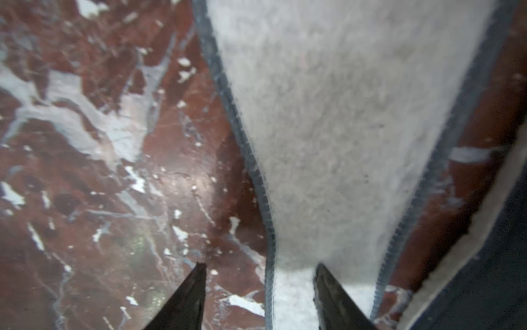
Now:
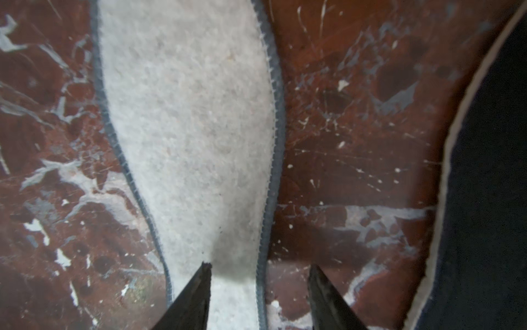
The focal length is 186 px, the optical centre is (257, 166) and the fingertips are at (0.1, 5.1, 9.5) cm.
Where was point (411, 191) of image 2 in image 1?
[480, 123]
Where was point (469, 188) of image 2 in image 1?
out of view
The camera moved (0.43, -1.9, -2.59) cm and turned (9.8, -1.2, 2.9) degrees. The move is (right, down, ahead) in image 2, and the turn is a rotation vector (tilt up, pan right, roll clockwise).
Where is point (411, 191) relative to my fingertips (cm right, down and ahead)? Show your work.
Match in image 1: (480, 123)
Lens distortion: small
Corrected for the turn = (480, 123) rotated by (-9.8, 1.2, -2.9) degrees = (481, 144)
Shift in x = 481 - 411 = 70 px
Pixels from centre = 481 - 257 = 224 px
Depth = (focal length * move right - pixels from centre * move ahead) / shift = (186 * 0.43 - 224 * (-2.59)) / 70 = (79.98 - (-580.16)) / 70 = 660.14 / 70 = 9.4 cm
Right of the camera = (x - centre x) * depth / focal length = (411 - 257) * 9.4 / 186 = 7.8 cm
Down from the camera = (y - centre y) * depth / focal length = (191 - 166) * 9.4 / 186 = 1.3 cm
Offset = (right, down, depth) - fingertips = (7.8, 1.3, 9.4) - (0.1, 5.1, 9.5) = (7.7, -3.8, -0.1) cm
Between the fingers? no
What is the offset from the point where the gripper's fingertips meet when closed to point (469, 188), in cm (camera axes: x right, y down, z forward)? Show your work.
Match in image 1: out of view, so can't triangulate
Depth ~ 8.3 cm
Right of the camera = (x - centre x) * depth / focal length = (469 - 257) * 8.3 / 186 = 9.5 cm
Down from the camera = (y - centre y) * depth / focal length = (188 - 166) * 8.3 / 186 = 1.0 cm
Offset = (right, down, depth) - fingertips = (9.5, 1.0, 8.3) - (0.1, 5.1, 9.5) = (9.4, -4.1, -1.2) cm
Between the fingers? no
